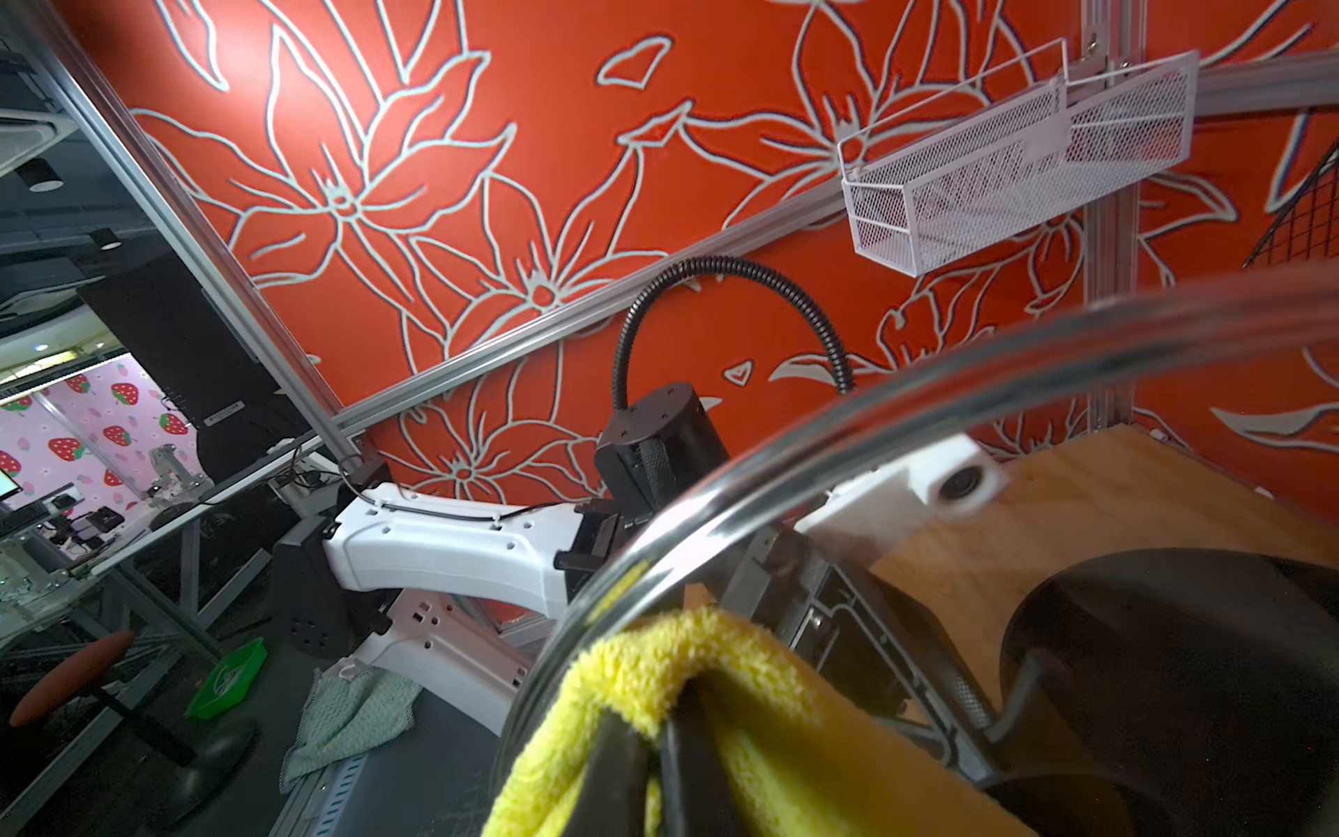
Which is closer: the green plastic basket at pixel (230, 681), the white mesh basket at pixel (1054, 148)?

Going with the white mesh basket.

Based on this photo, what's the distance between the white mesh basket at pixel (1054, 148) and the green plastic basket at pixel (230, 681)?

Looks like 331.1 centimetres.

